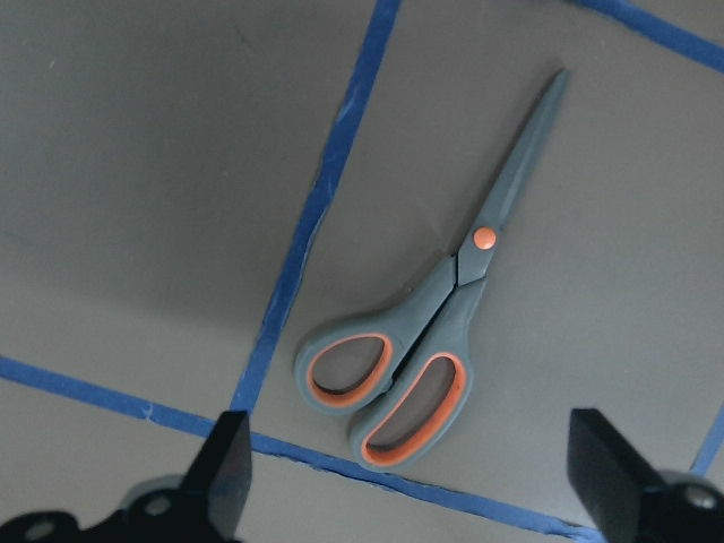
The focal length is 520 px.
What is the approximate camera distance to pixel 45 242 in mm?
225

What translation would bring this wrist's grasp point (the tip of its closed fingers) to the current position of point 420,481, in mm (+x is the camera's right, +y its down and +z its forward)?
(15, 47, 99)

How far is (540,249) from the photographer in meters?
0.247

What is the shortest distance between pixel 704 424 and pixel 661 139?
14.8 centimetres

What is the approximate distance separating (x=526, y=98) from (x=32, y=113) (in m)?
0.212

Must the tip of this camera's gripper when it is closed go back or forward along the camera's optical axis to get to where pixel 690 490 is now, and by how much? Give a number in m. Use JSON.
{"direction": "back", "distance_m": 0.057}

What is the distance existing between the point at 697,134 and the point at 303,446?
237 millimetres

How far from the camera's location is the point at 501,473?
26.3 cm

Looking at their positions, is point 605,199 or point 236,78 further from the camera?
point 605,199

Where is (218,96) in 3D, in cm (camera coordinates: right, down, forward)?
(-6.4, -7.5, 22.5)

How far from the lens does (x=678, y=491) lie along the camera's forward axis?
10.5 cm

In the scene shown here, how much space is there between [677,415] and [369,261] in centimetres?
17.7

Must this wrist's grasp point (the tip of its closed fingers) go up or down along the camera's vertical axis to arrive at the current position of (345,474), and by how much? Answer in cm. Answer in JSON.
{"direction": "down", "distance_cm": 4.1}

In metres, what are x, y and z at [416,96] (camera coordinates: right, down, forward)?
(0.022, -0.077, 0.231)

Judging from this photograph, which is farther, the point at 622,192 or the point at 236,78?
the point at 622,192

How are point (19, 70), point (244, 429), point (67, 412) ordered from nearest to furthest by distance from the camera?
point (244, 429) < point (19, 70) < point (67, 412)

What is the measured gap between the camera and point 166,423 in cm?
24.2

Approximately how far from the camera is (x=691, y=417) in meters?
0.268

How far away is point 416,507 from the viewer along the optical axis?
0.261 metres

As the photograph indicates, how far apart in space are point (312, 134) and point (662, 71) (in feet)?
0.530

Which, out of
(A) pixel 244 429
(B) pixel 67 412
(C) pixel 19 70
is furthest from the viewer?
(B) pixel 67 412

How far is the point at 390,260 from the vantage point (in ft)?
0.798

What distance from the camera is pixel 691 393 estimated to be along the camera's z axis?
0.871 ft

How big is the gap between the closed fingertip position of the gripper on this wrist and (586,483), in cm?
5.2

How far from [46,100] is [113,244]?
6.5 cm

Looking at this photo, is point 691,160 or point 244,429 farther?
point 691,160

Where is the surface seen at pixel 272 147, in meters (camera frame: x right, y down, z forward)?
(-0.042, -0.054, 0.231)
